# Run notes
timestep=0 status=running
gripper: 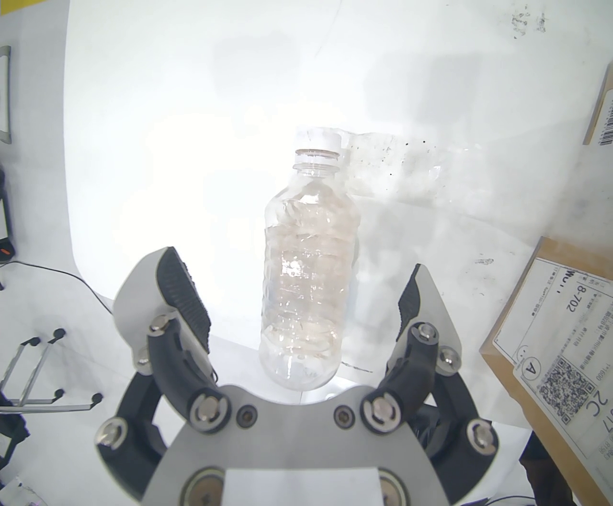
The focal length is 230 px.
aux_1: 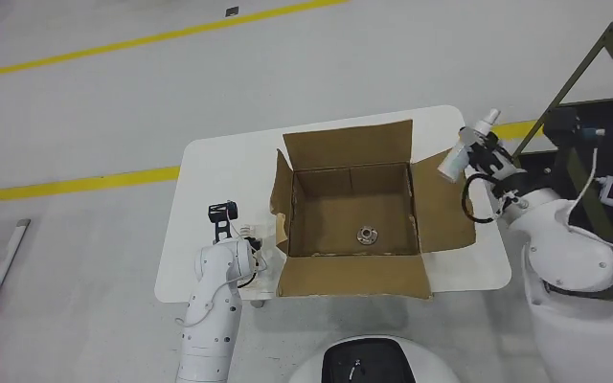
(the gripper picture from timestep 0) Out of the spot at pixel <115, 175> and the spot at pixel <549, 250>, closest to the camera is the spot at pixel <549, 250>.
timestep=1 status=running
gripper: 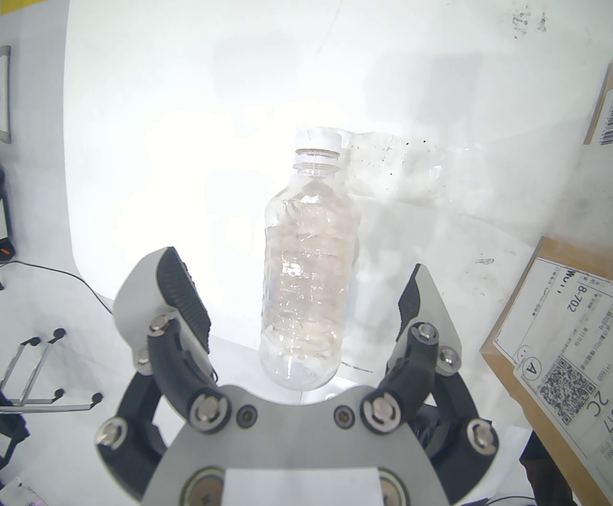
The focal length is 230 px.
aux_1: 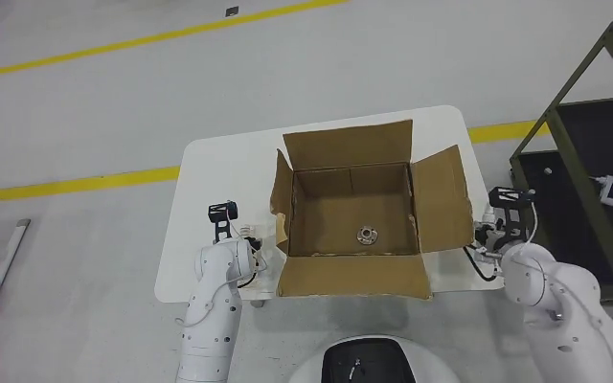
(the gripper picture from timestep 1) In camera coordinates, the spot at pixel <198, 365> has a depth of 0.080 m.
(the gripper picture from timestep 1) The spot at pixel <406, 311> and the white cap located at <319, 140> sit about 0.108 m from each other.
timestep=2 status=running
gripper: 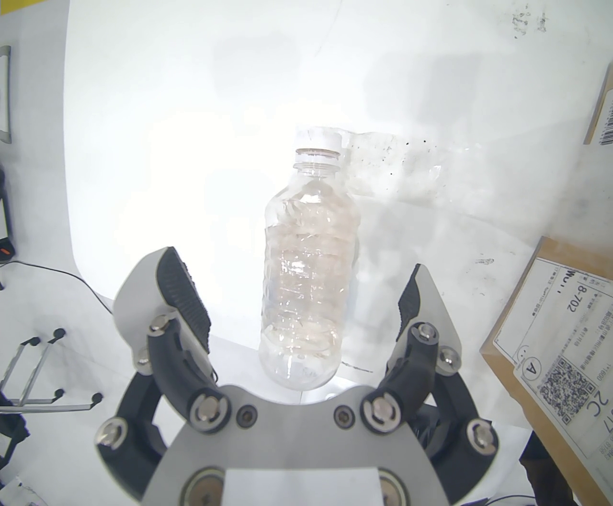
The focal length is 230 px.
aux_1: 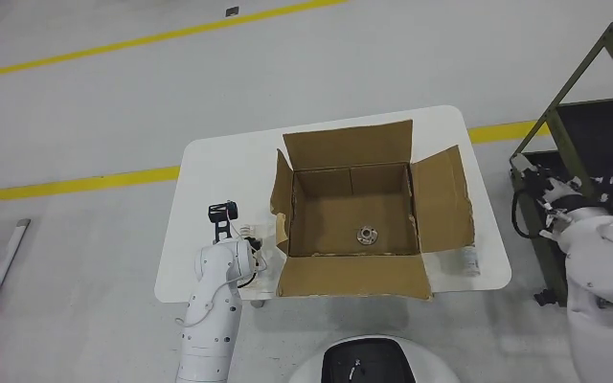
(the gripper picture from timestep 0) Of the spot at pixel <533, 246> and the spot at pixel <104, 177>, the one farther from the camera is the spot at pixel <104, 177>.
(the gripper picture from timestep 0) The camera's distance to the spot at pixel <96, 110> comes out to 0.214 m.
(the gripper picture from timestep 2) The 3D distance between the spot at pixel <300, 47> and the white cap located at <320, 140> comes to 0.090 m.
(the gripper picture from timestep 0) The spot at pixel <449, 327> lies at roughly 0.091 m from the camera.
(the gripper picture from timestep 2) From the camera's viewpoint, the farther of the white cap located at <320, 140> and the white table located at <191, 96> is the white table.
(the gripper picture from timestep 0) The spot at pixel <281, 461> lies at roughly 0.050 m from the camera.
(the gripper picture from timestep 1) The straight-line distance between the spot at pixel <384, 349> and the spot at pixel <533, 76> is 0.235 m.
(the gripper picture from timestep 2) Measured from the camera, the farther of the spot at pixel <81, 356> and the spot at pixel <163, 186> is the spot at pixel <81, 356>.
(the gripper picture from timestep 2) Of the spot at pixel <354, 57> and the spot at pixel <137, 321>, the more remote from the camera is the spot at pixel <354, 57>.
